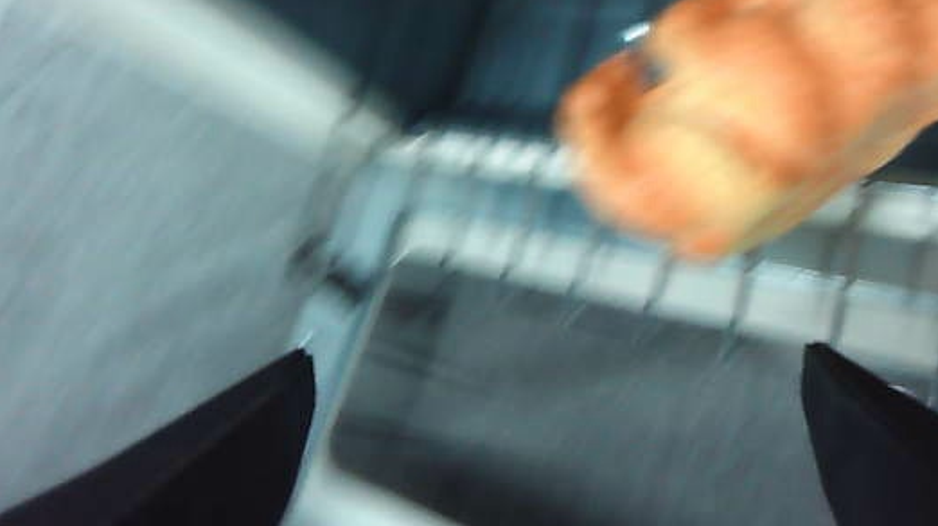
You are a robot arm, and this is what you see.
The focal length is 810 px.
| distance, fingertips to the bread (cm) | 8.5 |
